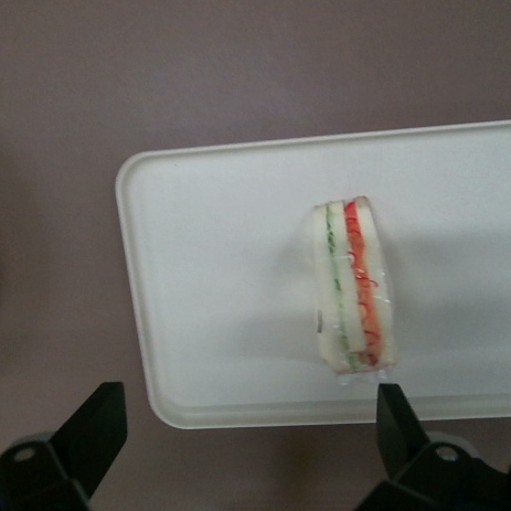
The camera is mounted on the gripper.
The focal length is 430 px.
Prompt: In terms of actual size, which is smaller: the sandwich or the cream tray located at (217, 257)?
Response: The sandwich

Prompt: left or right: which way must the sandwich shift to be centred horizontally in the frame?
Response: Left

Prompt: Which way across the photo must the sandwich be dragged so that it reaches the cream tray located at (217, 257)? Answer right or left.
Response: Left

